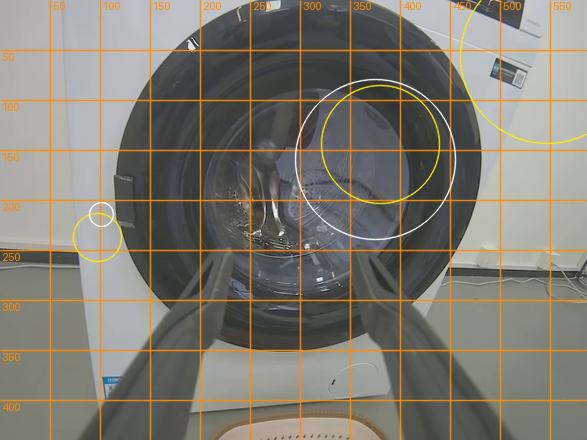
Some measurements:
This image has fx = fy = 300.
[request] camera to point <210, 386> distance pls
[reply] Roughly 55.7 cm.
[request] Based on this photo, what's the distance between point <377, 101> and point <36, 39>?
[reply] Roughly 96.5 cm in a straight line.
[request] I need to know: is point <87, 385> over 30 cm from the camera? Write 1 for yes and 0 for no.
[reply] 1
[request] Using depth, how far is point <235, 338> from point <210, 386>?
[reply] Straight line: 16.3 cm.
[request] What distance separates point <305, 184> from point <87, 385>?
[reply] Approximately 62.5 cm.
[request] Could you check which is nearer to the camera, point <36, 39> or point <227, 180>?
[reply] Pretty sure it's point <227, 180>.
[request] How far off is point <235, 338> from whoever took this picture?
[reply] Approximately 47.2 cm.
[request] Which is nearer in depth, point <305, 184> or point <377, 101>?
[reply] Going with point <377, 101>.
